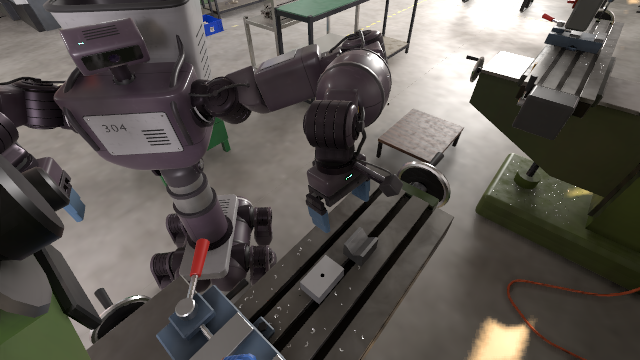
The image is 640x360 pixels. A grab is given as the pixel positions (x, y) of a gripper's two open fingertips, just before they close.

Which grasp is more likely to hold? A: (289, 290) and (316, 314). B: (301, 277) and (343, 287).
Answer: B

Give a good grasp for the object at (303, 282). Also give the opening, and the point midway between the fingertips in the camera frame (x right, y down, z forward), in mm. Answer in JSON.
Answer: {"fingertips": [[312, 265], [332, 297]], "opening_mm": 82, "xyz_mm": [5, 210, 611]}

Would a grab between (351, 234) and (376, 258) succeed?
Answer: Yes

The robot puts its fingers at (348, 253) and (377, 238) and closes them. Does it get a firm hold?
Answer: No

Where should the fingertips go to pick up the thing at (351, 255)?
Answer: [[343, 242], [378, 254]]

